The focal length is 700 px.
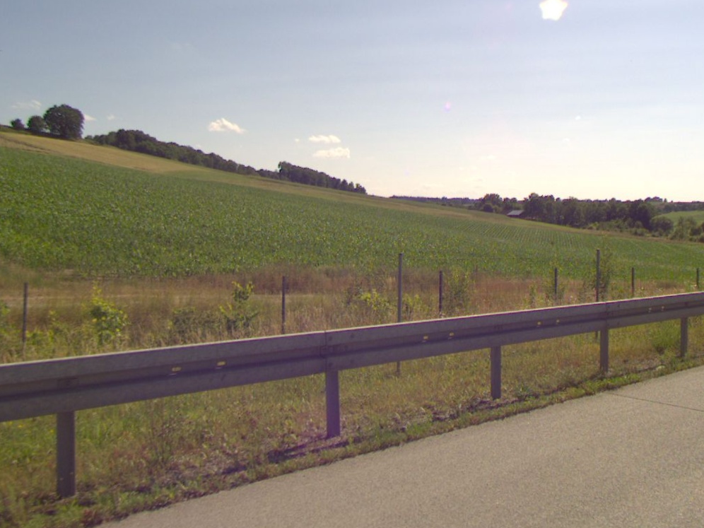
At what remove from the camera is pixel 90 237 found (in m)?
38.3

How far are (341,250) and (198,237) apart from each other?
1128 cm

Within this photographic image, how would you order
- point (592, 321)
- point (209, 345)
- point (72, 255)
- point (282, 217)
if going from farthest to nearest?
point (282, 217) > point (72, 255) > point (209, 345) > point (592, 321)

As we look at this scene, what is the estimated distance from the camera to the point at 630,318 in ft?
26.9

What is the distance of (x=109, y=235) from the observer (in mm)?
39922

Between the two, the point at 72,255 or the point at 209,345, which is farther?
the point at 72,255

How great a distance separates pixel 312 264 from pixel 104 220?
52.9 feet

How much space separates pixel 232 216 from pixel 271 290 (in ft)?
106

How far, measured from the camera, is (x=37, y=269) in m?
30.8

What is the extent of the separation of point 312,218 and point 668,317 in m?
64.8

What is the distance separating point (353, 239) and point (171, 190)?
27209 millimetres

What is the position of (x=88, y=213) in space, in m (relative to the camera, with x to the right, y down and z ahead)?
(-18.48, -3.49, 49.42)

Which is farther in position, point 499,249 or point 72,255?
point 499,249

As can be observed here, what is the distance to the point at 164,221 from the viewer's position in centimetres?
5158

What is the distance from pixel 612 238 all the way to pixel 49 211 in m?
37.8

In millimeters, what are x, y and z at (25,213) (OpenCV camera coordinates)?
(-20235, -3032, 43707)

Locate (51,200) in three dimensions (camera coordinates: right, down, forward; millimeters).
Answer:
(-23062, -4748, 54099)

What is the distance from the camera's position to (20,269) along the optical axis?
2877 cm

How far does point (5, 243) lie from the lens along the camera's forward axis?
31.6m

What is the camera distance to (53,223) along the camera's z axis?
4240 centimetres

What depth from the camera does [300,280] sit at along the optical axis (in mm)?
33479

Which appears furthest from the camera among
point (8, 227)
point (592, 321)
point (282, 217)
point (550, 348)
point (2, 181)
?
point (282, 217)

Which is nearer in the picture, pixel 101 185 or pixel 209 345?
pixel 209 345
